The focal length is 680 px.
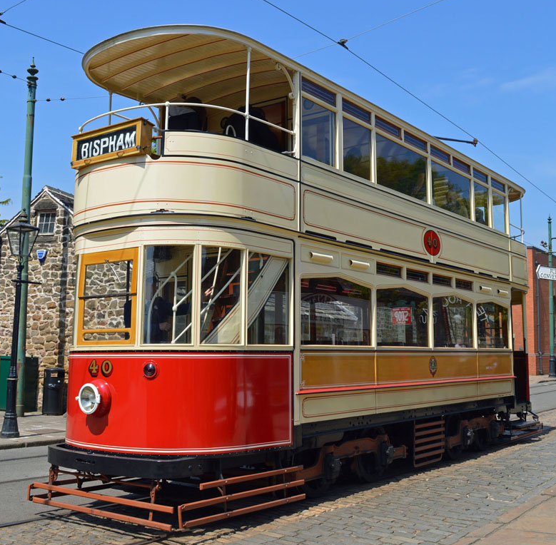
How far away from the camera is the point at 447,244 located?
10365 millimetres

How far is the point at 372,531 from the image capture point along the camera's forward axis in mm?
6127

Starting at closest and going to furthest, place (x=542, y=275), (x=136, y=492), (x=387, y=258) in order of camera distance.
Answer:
(x=136, y=492) → (x=387, y=258) → (x=542, y=275)

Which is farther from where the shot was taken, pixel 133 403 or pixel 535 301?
pixel 535 301

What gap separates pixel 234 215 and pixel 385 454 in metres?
3.92

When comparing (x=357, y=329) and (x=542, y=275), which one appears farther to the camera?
(x=542, y=275)

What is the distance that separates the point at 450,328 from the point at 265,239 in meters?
4.49

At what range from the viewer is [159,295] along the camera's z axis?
253 inches

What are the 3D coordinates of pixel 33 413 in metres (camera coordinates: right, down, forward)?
(-6.18, 3.57, 17.14)

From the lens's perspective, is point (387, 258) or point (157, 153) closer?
point (157, 153)

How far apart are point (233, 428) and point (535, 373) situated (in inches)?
1485

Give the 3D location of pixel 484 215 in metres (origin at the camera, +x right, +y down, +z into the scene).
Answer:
(3.72, -1.02, 12.17)

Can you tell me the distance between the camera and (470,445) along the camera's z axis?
11702mm

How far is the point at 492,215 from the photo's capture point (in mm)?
12438

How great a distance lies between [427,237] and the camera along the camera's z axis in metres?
9.86

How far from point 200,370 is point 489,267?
23.6 ft

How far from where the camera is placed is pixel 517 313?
33244 millimetres

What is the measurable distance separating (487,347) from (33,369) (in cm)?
1138

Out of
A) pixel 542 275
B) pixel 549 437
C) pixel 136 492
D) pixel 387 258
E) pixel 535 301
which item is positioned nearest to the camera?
pixel 136 492

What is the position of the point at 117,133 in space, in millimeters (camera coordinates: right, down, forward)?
(-1611, -1393, 6790)

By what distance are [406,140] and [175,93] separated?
3353mm

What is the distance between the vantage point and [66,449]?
6593mm

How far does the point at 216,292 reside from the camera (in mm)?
6503
